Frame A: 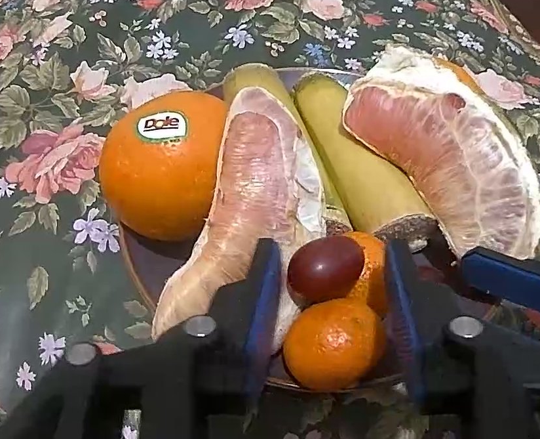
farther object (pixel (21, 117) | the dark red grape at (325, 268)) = pixel (21, 117)
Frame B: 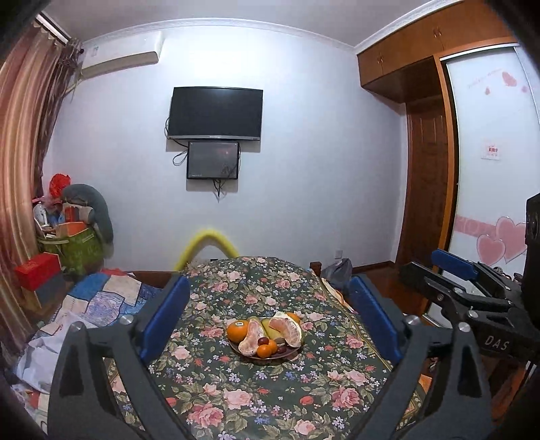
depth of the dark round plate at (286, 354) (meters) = 0.403
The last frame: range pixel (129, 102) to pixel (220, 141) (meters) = 0.929
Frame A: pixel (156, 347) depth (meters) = 0.081
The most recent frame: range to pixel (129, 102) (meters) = 1.243
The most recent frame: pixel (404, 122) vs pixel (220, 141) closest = pixel (220, 141)
